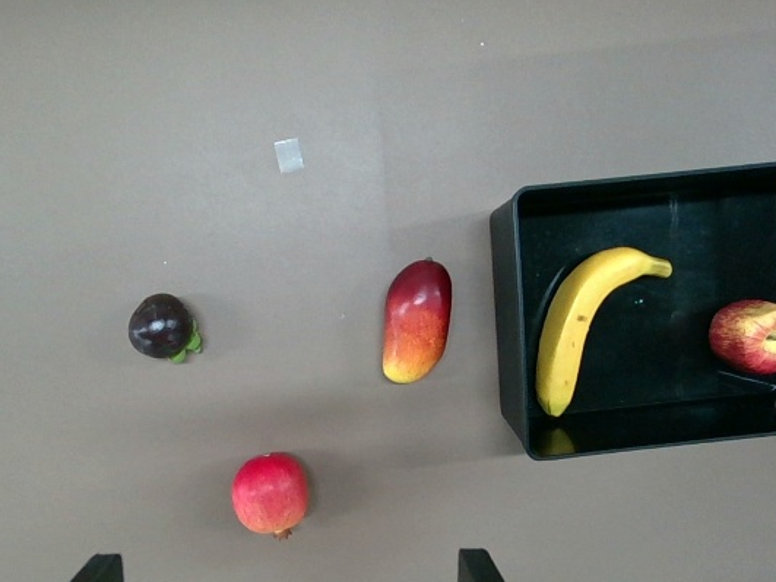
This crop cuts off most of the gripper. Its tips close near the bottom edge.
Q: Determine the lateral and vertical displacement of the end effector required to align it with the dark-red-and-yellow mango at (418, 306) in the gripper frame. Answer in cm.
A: 9 cm right, then 7 cm up
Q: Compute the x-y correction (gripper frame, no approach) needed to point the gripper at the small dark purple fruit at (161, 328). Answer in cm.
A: 15 cm left, then 5 cm up
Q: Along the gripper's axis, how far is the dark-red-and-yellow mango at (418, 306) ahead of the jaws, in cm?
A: Approximately 37 cm
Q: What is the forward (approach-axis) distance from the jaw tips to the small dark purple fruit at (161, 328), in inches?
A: Approximately 14 in
